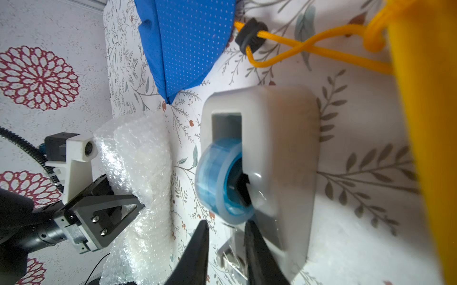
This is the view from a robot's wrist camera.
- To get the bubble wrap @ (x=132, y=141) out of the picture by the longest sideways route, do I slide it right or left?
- Right.
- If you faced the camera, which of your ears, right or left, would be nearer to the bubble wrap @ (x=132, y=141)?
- Right.
